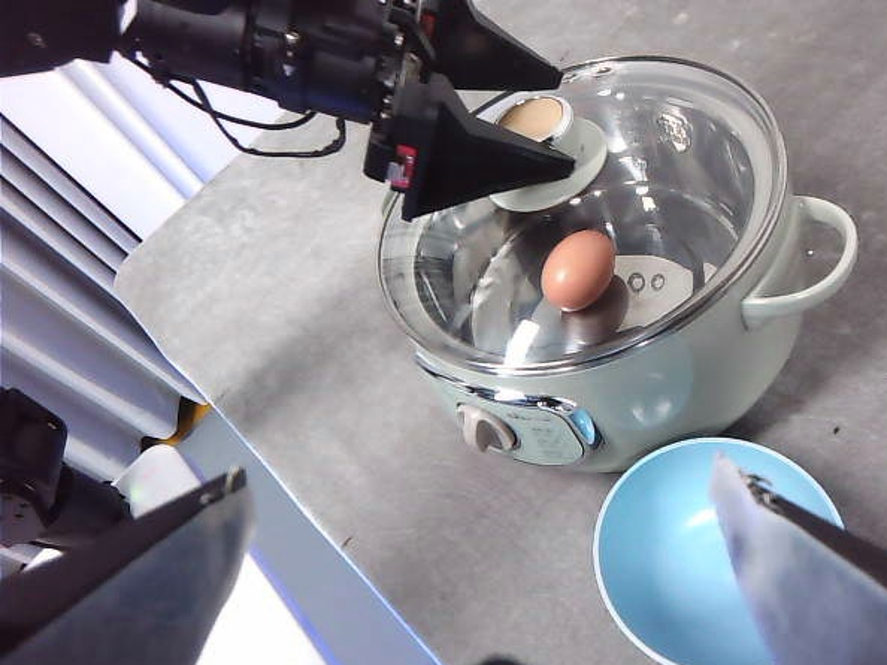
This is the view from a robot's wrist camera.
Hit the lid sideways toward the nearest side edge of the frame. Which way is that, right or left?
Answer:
Right.
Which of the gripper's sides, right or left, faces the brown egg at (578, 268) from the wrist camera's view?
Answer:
Right.
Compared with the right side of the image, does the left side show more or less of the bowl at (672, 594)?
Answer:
Less.
